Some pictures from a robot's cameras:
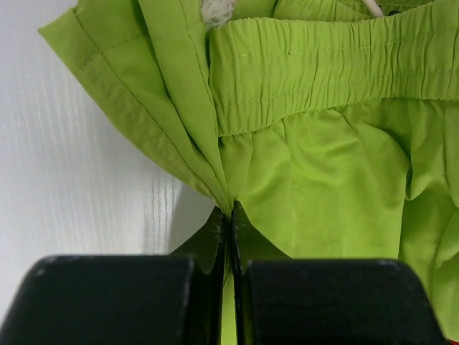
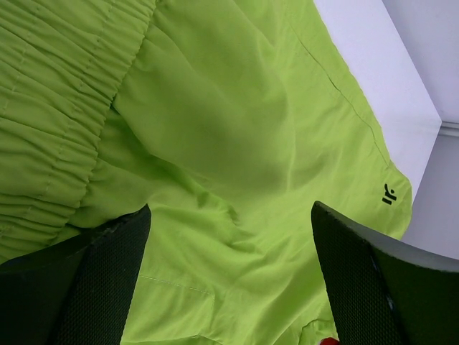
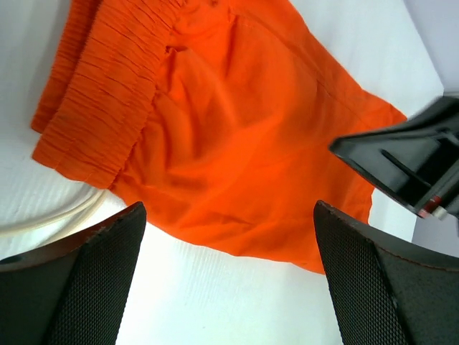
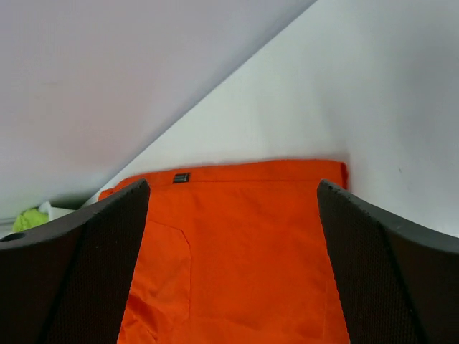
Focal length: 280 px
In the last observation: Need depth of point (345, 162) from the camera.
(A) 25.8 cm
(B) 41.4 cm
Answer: A
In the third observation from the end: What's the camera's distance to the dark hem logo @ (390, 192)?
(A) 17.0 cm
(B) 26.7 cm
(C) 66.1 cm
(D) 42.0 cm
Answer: D
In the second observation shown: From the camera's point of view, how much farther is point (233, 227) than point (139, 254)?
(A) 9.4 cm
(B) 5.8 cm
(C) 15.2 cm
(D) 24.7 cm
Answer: B
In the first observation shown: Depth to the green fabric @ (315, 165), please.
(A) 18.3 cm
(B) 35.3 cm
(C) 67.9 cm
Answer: A
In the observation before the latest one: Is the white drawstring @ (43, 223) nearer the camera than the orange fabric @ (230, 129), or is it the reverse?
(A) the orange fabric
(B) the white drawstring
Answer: B
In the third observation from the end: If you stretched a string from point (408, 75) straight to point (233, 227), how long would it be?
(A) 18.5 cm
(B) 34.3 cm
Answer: B
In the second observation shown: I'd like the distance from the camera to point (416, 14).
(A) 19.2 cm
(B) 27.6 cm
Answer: B
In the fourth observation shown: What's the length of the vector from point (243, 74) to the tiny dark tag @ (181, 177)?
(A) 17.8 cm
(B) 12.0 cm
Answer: A
